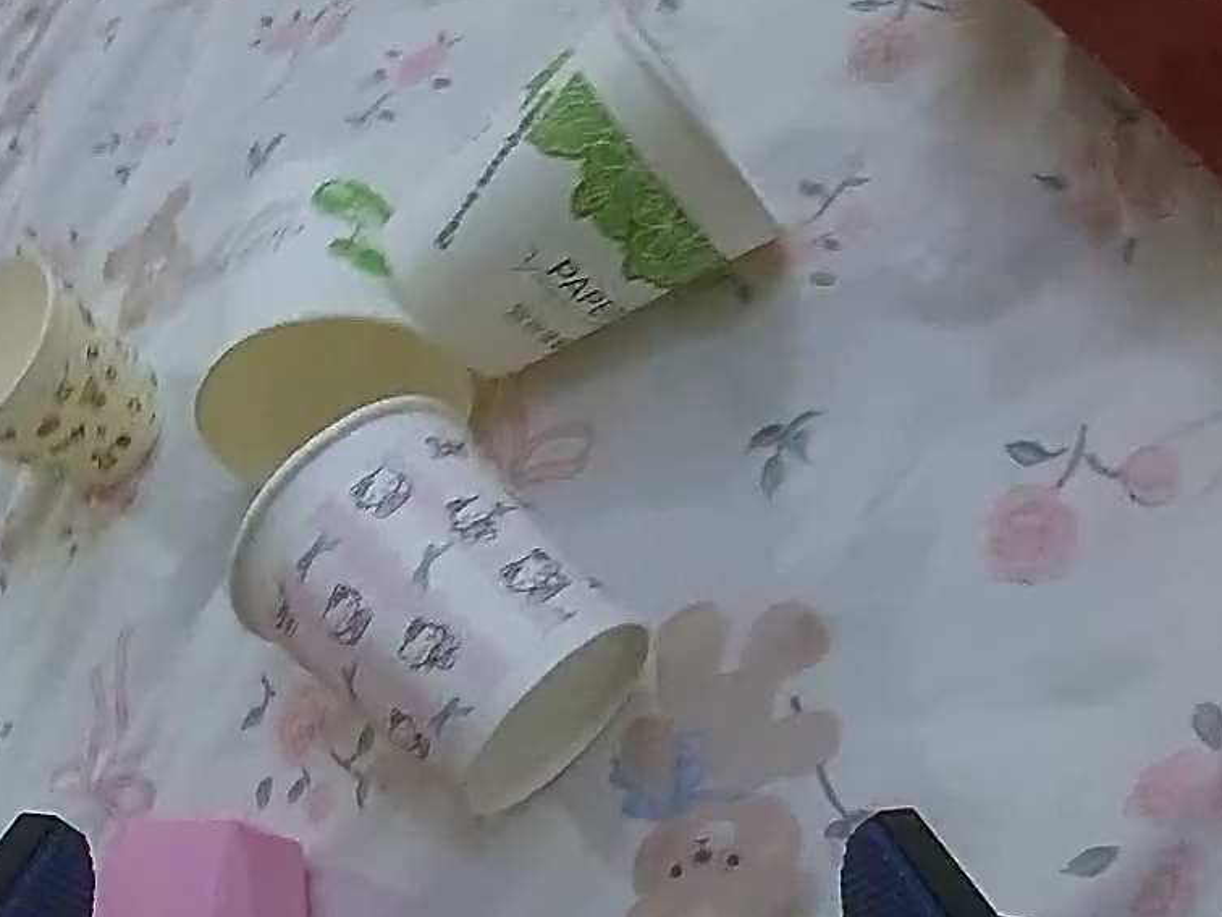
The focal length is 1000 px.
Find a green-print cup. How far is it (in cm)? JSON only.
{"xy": [600, 199], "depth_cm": 20.4}
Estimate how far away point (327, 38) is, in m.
0.371
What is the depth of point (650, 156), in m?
0.195
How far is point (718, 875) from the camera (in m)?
0.193
